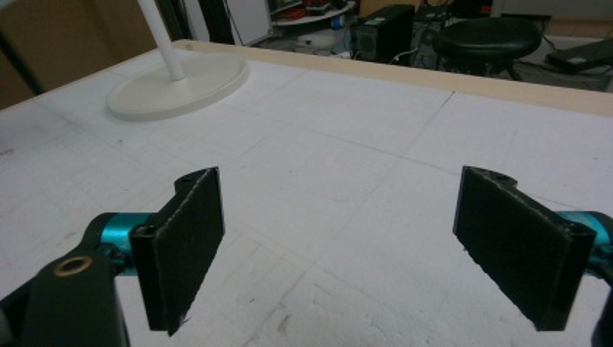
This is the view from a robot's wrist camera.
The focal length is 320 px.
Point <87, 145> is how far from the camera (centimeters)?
About 37.0cm
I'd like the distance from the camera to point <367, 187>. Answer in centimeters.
About 24.4cm
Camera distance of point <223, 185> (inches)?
About 10.7in
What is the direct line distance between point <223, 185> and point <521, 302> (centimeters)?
About 23.4cm
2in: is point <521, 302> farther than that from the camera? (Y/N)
Y
